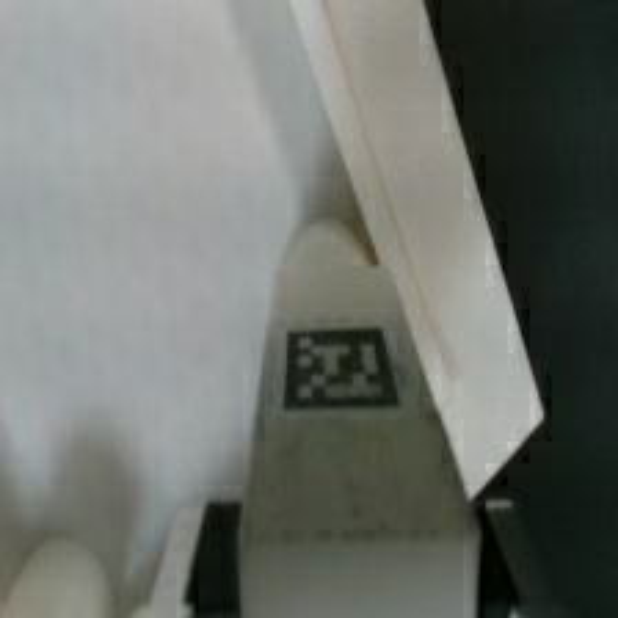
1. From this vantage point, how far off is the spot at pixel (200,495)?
Approximately 15.7 cm.
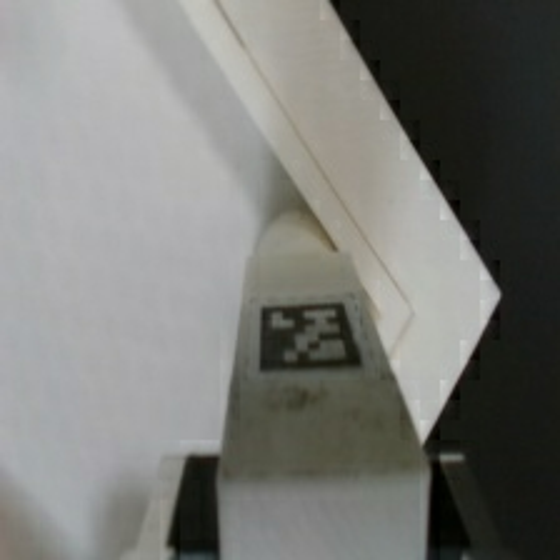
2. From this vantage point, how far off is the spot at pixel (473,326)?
Approximately 12.8 cm.
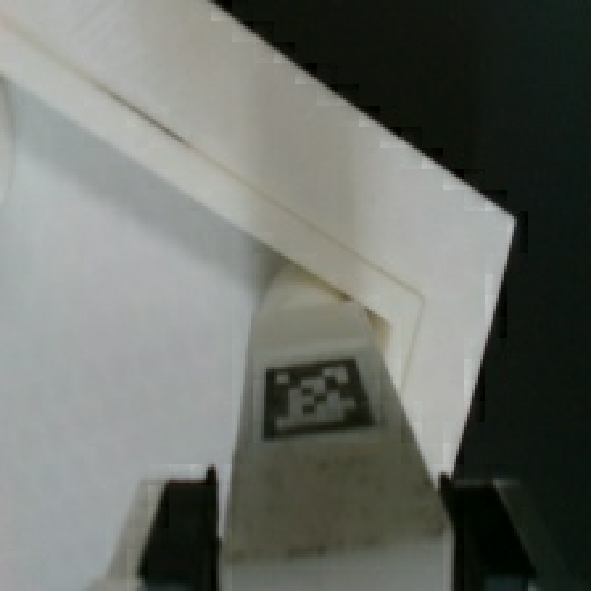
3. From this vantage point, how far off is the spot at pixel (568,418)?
Approximately 15.8 cm.
